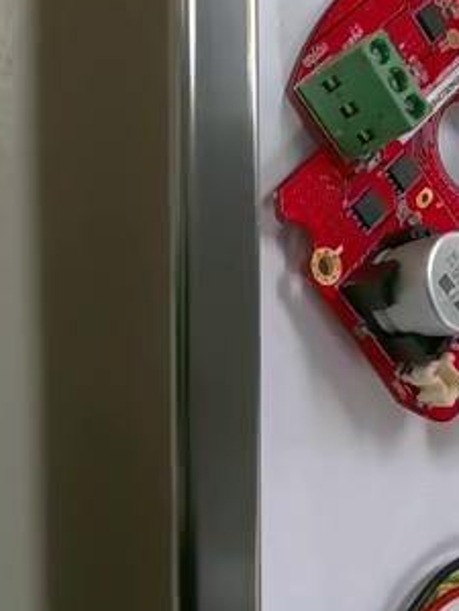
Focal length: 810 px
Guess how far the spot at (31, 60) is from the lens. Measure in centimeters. 11.0 centimeters
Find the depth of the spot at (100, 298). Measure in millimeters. 117 millimeters
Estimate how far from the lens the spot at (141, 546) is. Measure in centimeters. 12.2 centimeters
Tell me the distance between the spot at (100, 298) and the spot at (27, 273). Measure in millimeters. 12 millimeters
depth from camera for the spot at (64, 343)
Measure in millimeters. 114 millimeters
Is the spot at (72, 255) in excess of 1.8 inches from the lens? Yes
